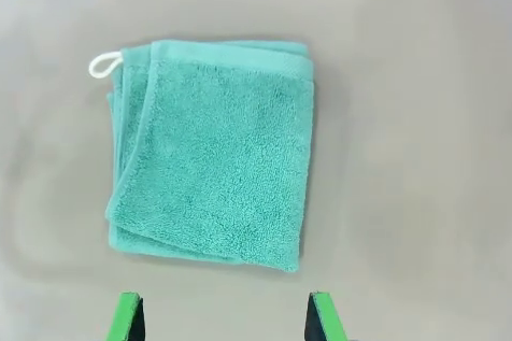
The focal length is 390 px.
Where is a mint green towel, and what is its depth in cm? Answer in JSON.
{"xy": [212, 116], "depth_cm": 32.6}
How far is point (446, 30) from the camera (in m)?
0.269
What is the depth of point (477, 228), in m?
0.286
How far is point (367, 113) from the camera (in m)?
0.299
